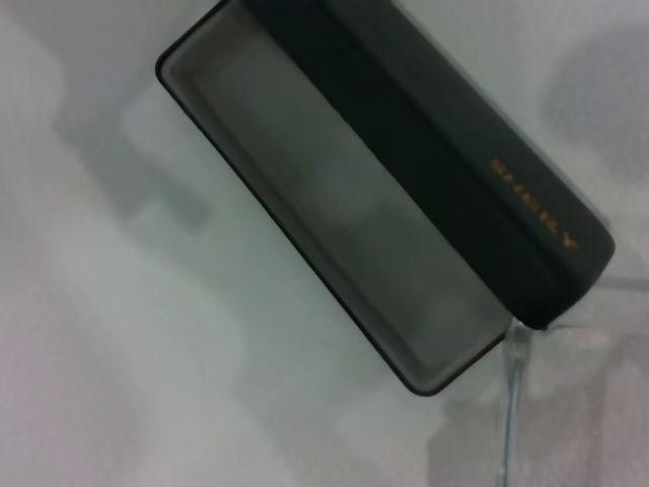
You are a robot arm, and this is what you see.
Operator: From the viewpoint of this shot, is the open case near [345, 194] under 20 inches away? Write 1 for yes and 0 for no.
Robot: 1
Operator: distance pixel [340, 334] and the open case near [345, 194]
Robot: 2.0 inches
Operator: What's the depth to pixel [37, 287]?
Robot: 9.5 inches
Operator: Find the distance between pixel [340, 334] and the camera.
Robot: 8.6 inches
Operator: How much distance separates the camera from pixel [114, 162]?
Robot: 9.6 inches
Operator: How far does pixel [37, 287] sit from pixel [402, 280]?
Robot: 5.6 inches
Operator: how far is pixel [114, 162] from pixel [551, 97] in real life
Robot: 6.5 inches
